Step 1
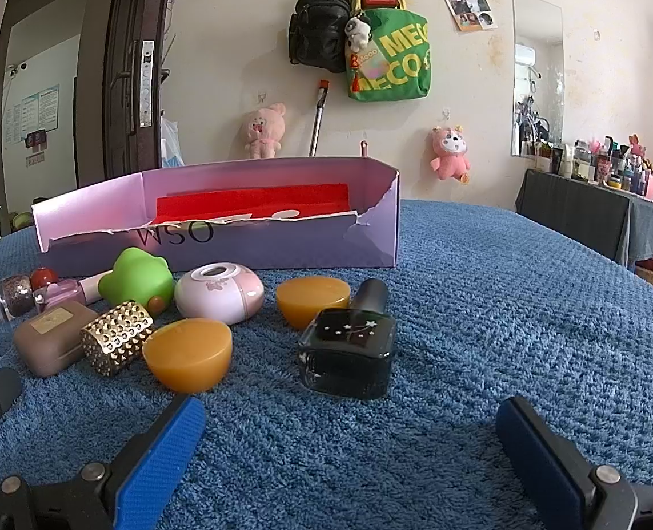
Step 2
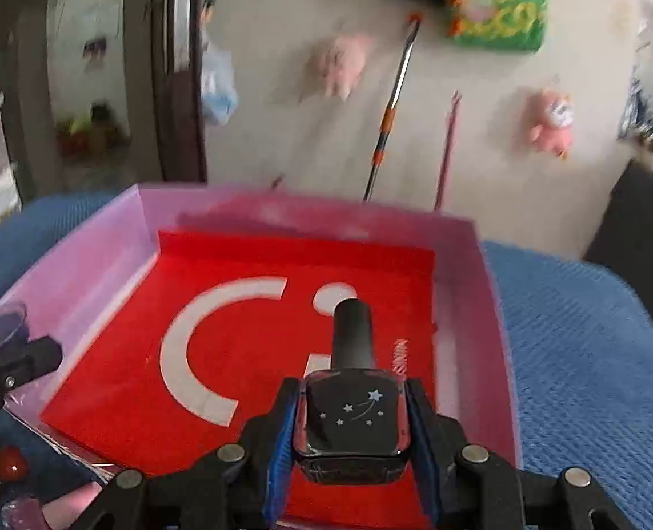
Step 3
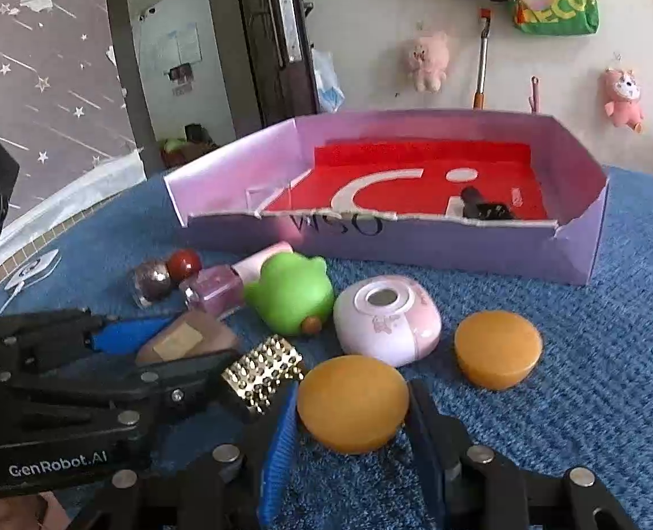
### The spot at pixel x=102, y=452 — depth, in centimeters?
7.5

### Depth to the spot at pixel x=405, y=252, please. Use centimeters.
20.6

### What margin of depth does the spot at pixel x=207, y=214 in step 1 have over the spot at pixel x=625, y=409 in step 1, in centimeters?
34.0

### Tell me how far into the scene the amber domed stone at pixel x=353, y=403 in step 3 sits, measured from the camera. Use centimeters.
10.7

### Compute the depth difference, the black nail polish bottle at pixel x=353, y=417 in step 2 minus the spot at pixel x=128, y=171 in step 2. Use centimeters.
-278.7

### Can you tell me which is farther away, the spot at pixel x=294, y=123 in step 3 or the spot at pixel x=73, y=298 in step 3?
spot at pixel x=294, y=123 in step 3

